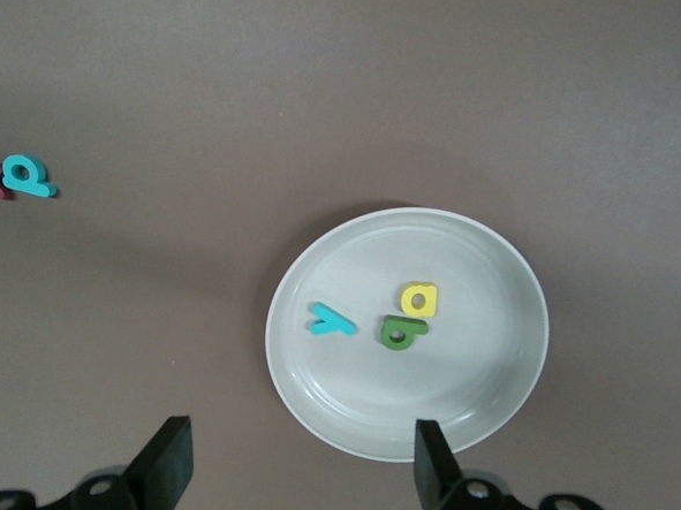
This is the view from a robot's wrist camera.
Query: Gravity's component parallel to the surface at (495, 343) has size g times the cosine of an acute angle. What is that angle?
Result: 74 degrees
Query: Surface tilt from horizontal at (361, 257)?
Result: 7 degrees
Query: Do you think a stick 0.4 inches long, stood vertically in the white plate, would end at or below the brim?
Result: yep
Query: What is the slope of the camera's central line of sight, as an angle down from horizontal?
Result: 74 degrees
